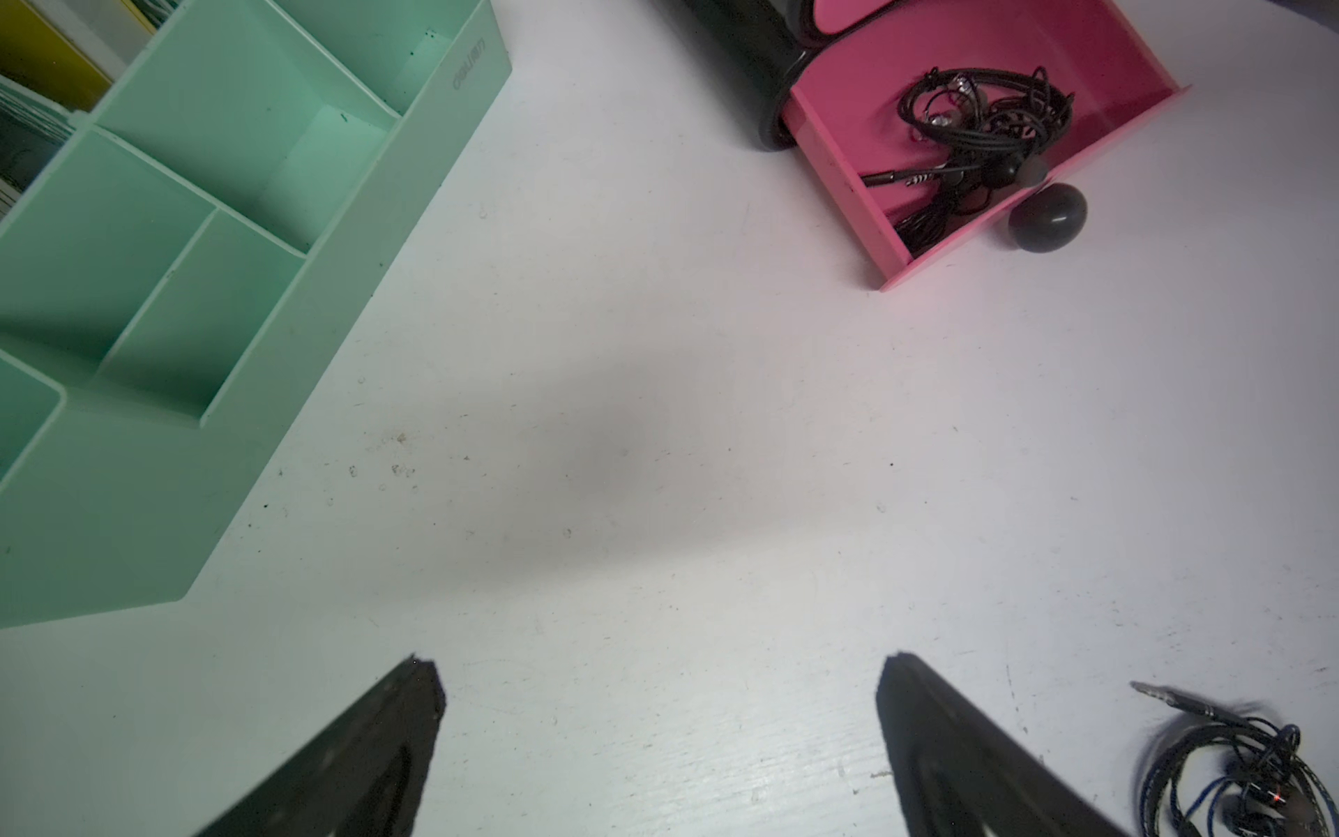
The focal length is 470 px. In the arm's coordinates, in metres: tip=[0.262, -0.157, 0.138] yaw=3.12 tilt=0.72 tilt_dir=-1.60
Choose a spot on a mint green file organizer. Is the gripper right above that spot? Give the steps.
Mint green file organizer: pixel (202, 239)
Going straight down, the gripper lands at: (660, 599)
Offset right in the image ≈ -0.187 m
Offset up in the image ≈ 0.138 m
Image right, in the arm's axes = (cos(yaw), sin(yaw)) = (cos(3.12), sin(3.12)) = (-1.000, 0.022)
Image up, in the arm's axes = (-sin(yaw), cos(yaw)) = (-0.022, -1.000)
Move = offset right × image right + offset up × image up = -0.187 × (-1.000, 0.022) + 0.138 × (-0.022, -1.000) = (0.184, -0.142) m
Target = tip + move = (0.262, -0.157) + (0.184, -0.142) = (0.446, -0.299) m
Distance to move = √(0.184² + (-0.142)²) = 0.232 m
Lined up (within 0.02 m)? 0.232 ≥ 0.02, so no
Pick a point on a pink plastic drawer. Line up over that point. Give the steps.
Pink plastic drawer: pixel (1071, 36)
Going straight down, the gripper lands at: (660, 599)
Offset right in the image ≈ 0.224 m
Offset up in the image ≈ 0.272 m
Image right, in the arm's axes = (cos(yaw), sin(yaw)) = (cos(3.12), sin(3.12)) = (-1.000, 0.022)
Image up, in the arm's axes = (-sin(yaw), cos(yaw)) = (-0.022, -1.000)
Move = offset right × image right + offset up × image up = 0.224 × (-1.000, 0.022) + 0.272 × (-0.022, -1.000) = (-0.230, -0.267) m
Target = tip + move = (0.262, -0.157) + (-0.230, -0.267) = (0.032, -0.424) m
Distance to move = √((-0.230)² + (-0.267)²) = 0.352 m
Already lined up (within 0.02 m)? 0.352 ≥ 0.02, so no
